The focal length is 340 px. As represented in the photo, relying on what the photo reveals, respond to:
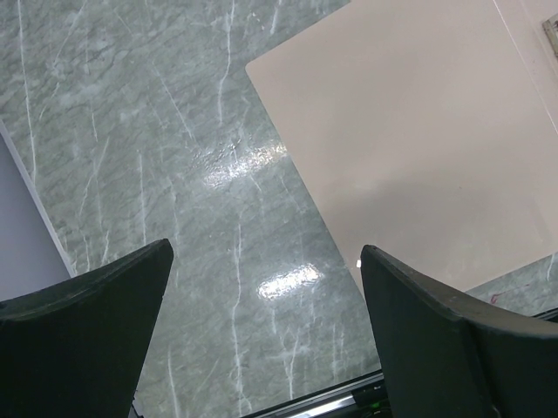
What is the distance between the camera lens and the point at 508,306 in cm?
34.2

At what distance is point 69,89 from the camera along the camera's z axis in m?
0.366

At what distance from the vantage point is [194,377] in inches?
15.19

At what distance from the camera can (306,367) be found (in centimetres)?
37.1

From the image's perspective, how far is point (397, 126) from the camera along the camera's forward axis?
33.5 centimetres

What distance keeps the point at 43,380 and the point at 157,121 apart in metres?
0.327

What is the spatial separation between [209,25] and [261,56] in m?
0.062

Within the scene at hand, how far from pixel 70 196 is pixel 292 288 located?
10.53 inches

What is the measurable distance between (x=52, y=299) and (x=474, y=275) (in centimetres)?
36.5

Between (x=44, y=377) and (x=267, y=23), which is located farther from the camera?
(x=267, y=23)

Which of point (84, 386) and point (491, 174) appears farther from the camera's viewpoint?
point (491, 174)

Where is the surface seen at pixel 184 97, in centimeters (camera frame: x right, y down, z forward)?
(-9.7, -11.8, 35.4)

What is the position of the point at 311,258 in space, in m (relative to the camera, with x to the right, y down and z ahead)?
(0.035, 0.049, 0.357)

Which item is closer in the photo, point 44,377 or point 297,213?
point 44,377

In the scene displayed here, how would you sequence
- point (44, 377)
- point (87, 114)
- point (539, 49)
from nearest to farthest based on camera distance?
point (44, 377) → point (539, 49) → point (87, 114)

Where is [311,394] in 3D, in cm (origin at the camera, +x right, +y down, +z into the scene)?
(3.7, 20.2, 37.3)

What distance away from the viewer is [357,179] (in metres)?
0.344

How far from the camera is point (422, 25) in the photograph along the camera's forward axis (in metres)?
0.323

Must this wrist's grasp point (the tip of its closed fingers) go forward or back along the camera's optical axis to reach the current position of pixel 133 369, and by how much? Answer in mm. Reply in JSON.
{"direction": "back", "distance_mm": 35}

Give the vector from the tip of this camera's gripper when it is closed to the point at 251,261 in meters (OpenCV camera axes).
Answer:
(-0.022, 0.036, 0.215)

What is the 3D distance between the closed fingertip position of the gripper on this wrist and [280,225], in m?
0.208

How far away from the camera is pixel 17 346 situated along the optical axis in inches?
2.49

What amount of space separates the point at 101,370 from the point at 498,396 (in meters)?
0.095

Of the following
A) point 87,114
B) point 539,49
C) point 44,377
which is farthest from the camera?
point 87,114

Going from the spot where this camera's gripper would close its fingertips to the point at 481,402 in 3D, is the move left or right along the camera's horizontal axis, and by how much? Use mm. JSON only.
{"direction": "right", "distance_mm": 45}

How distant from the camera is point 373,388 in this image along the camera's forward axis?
363mm

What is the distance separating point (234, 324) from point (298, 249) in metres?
0.110
